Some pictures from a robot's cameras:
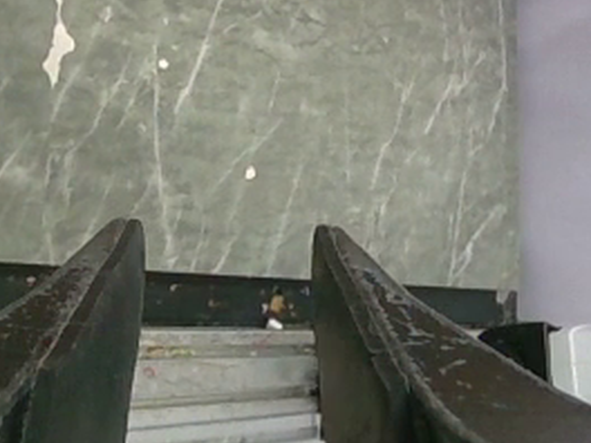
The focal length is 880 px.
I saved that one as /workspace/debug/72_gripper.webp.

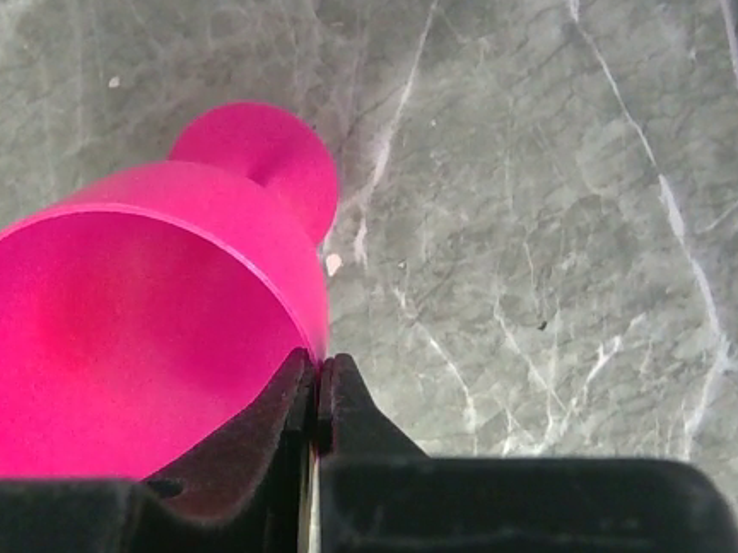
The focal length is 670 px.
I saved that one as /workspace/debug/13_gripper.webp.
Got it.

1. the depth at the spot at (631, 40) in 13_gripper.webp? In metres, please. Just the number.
0.293
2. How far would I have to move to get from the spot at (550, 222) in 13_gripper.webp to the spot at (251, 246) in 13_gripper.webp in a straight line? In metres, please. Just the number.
0.211
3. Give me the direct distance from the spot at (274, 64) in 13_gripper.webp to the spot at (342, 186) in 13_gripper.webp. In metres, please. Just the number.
0.064
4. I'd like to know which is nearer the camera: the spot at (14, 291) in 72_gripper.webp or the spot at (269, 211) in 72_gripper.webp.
spot at (14, 291) in 72_gripper.webp
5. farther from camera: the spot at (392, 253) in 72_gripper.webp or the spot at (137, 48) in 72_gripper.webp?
spot at (392, 253) in 72_gripper.webp
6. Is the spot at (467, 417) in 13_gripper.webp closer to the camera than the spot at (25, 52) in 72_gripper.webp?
Yes.
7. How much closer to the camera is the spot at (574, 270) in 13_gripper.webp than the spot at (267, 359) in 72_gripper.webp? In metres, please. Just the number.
0.314
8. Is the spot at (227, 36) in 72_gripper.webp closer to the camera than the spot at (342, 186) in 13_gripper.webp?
No.
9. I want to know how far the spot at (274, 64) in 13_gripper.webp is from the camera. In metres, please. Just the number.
0.305
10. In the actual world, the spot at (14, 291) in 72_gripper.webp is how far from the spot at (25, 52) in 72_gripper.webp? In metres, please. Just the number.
0.136
